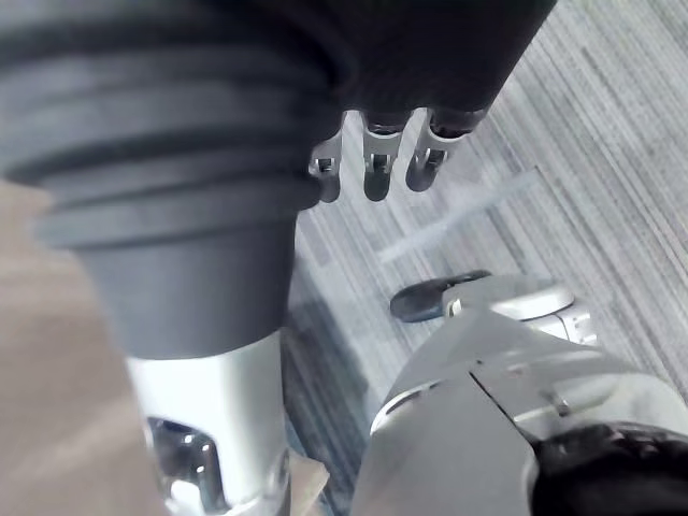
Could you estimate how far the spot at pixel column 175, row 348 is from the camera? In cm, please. In camera coordinates, the spot at pixel column 175, row 348 has a depth of 5.0 centimetres.
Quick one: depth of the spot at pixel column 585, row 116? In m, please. The spot at pixel column 585, row 116 has a depth from the camera of 0.539 metres.
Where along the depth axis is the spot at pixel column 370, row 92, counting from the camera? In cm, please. Looking through the camera, the spot at pixel column 370, row 92 is about 7.9 centimetres away.
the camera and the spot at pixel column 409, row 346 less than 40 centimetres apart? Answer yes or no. no
